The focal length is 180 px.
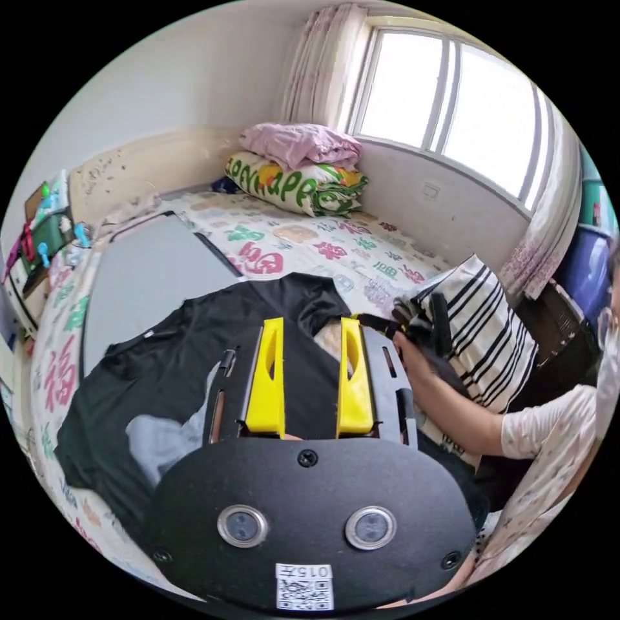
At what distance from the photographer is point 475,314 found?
1.476 ft

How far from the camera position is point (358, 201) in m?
1.553

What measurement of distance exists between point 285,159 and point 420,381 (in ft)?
5.170

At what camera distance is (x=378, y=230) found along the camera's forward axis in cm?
138.9

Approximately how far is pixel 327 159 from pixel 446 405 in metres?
1.668

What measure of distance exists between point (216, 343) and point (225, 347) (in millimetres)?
29

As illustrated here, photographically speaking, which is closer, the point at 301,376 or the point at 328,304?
the point at 301,376

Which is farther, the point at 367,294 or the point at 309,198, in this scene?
the point at 309,198

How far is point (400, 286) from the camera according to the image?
2.731 feet

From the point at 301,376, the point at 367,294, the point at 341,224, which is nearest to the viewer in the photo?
the point at 301,376

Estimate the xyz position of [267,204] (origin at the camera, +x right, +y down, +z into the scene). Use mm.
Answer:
(-403, -1001, 1420)

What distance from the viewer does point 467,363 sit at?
1.400 feet

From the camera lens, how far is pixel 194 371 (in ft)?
1.205

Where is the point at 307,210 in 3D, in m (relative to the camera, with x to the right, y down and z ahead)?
(-0.038, -0.806, 1.246)

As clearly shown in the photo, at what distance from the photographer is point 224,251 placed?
0.768 m

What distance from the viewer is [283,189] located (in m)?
1.176

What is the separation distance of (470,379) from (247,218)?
4.815 feet

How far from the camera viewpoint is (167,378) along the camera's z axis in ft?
1.112

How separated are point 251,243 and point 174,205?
4.325 feet

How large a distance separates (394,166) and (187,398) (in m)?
2.039

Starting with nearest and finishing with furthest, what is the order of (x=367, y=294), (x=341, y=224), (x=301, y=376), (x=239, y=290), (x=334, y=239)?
1. (x=301, y=376)
2. (x=239, y=290)
3. (x=367, y=294)
4. (x=334, y=239)
5. (x=341, y=224)

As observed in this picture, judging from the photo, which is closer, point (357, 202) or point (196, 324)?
point (196, 324)

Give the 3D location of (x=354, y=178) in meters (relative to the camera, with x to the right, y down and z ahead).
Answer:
(0.384, -1.251, 1.347)
